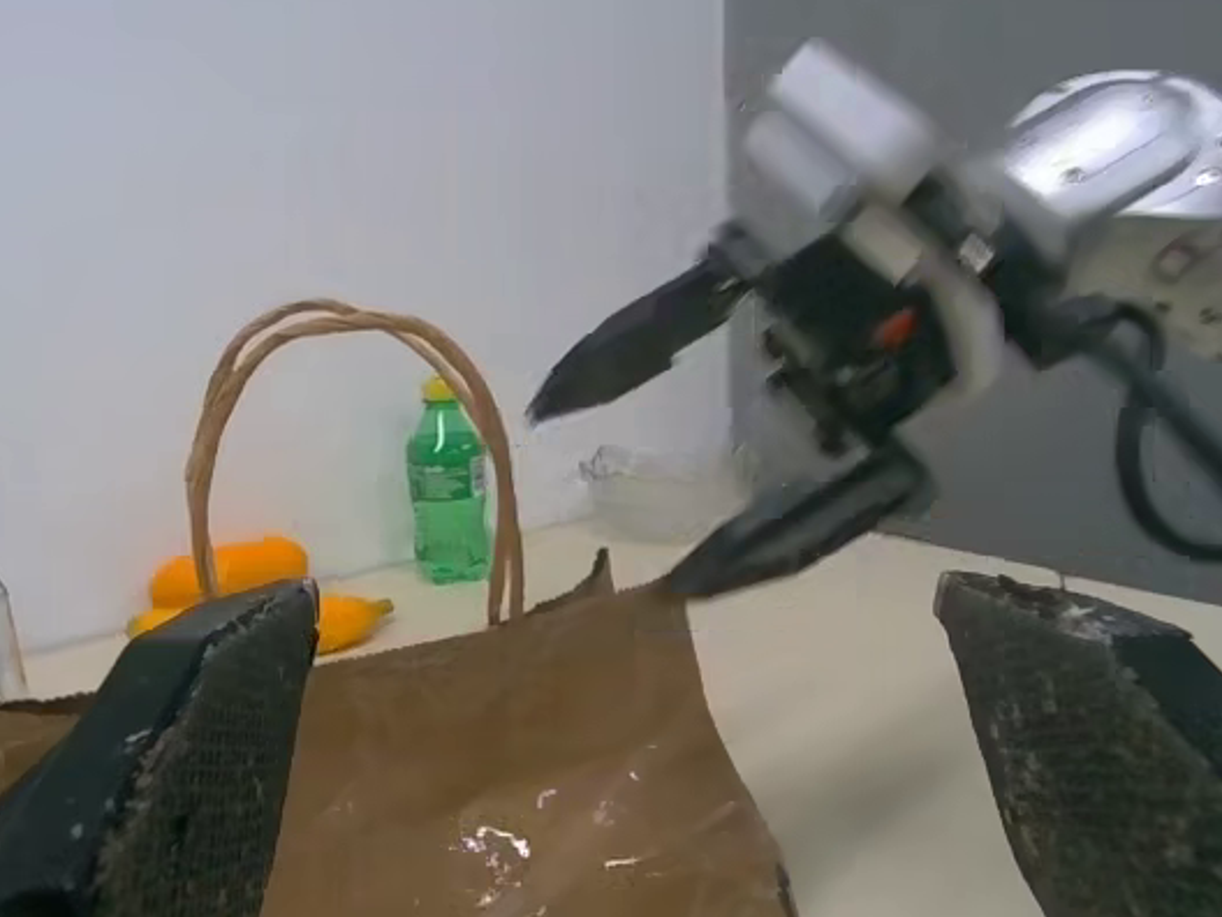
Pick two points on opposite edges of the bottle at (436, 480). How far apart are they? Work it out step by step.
Physical size ~ 5.7 cm
Opposite edges: (410, 482), (484, 478)
Size in pixels = sqrt((484 - 410)**2 + (482 - 478)**2) = 74 px
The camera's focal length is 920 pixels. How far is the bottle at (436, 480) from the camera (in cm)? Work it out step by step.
Depth = focal length * physical size / size in pixels = 920 * 5.7 / 74 = 70.9 cm
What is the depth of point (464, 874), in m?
0.269
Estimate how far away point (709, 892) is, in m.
0.281
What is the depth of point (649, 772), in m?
0.291
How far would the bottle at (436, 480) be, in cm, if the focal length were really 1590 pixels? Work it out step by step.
Depth = focal length * physical size / size in pixels = 1590 * 5.7 / 74 = 122.5 cm
